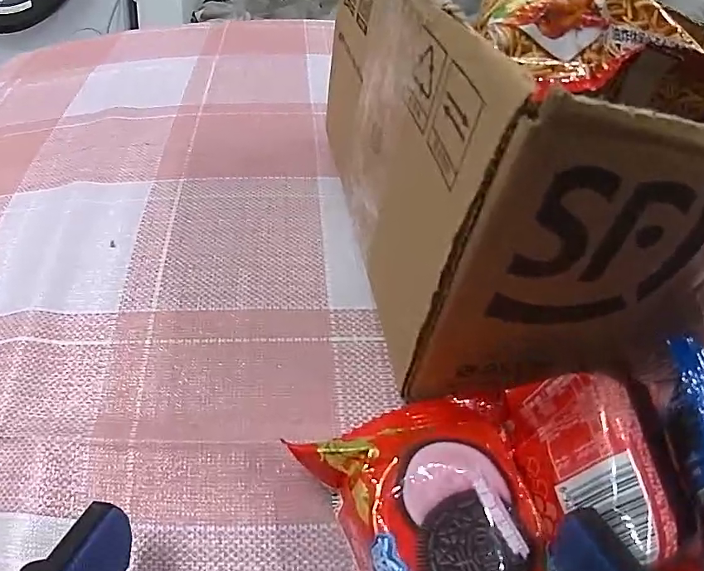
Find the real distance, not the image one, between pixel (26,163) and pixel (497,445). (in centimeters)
27.5
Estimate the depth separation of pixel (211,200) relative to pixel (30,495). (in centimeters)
10.4
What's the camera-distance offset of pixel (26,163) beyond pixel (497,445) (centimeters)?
11.1
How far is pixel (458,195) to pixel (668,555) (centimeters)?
11.1
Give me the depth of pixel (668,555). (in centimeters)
10.5
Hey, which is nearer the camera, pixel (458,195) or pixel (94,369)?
pixel (458,195)
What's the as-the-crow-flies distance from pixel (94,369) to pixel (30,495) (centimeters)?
5.1
